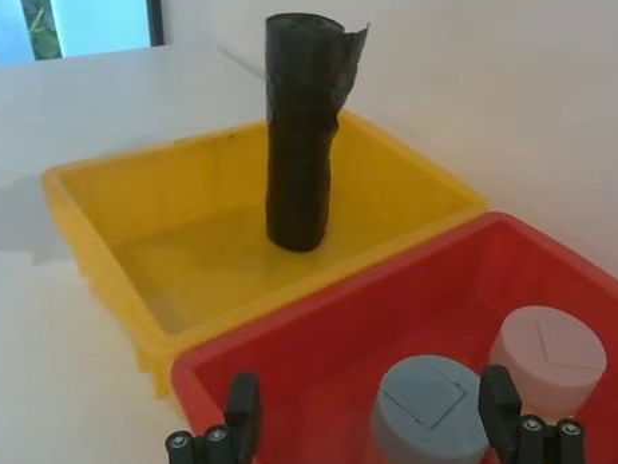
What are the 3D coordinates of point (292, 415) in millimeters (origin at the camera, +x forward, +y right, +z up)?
(283, -9, -100)

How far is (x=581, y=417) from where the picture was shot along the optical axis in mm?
285

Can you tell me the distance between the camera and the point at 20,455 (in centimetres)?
26.6

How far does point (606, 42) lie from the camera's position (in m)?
0.318

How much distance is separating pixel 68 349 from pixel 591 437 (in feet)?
0.999

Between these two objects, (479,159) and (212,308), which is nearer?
(212,308)

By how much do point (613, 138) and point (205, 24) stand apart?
548 millimetres

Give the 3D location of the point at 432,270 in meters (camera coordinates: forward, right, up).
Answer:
(0.307, 0.074, -0.023)

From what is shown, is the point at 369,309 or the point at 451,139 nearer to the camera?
the point at 369,309

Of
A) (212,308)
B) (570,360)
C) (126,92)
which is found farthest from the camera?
(126,92)

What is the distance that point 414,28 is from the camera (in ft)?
1.418

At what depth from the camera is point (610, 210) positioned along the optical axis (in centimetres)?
34.6

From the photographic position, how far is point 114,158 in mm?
358

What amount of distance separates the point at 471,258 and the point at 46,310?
0.882 ft

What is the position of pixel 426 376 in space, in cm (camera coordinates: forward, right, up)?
(21.1, 4.9, -6.0)

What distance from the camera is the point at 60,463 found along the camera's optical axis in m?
0.262

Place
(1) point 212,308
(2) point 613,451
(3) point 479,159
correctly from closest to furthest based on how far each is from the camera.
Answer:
(2) point 613,451 → (1) point 212,308 → (3) point 479,159

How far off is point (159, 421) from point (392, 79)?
1.117ft

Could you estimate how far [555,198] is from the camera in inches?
14.81

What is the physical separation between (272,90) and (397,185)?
0.130 meters

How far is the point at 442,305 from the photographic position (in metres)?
0.338

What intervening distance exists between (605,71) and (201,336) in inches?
11.46
